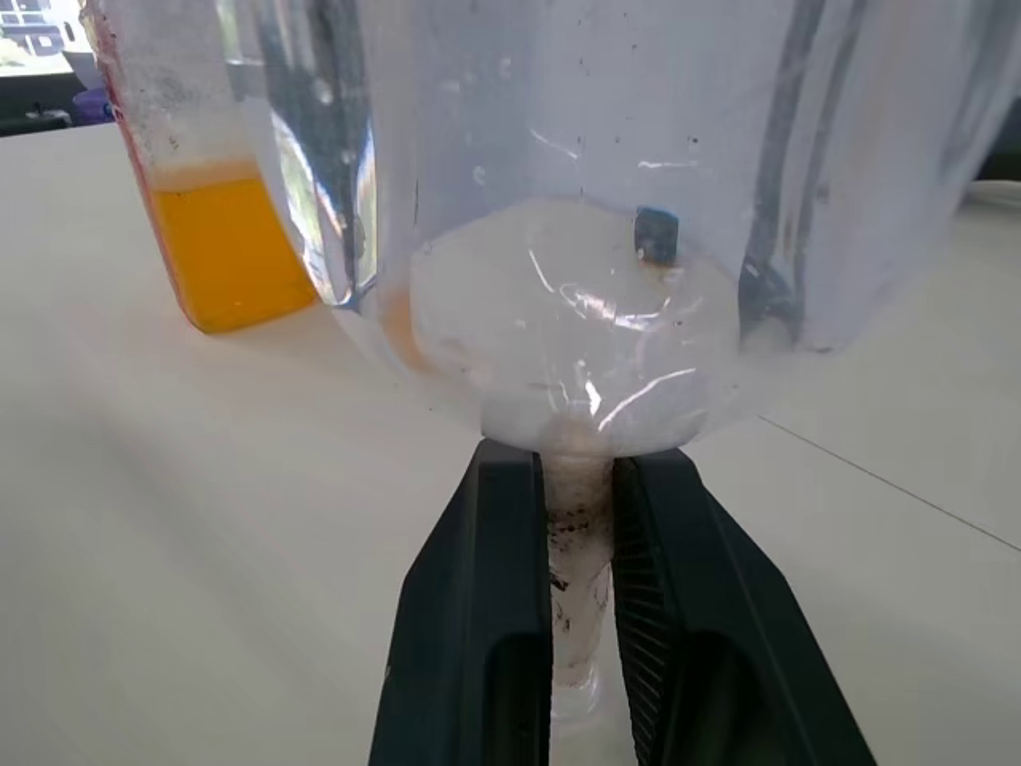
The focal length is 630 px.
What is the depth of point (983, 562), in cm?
17.9
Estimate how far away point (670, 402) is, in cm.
7.4
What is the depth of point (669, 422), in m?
0.075
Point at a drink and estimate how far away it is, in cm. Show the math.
Location: (243, 294)
Edges: (203, 168), (255, 322)
Apparent span = sqrt((255 - 203)**2 + (322 - 168)**2) = 163 px
True span ~ 6.5 cm
Distance = focal length * true span / apparent span = 630 * 6.5 / 163 = 25.1 cm
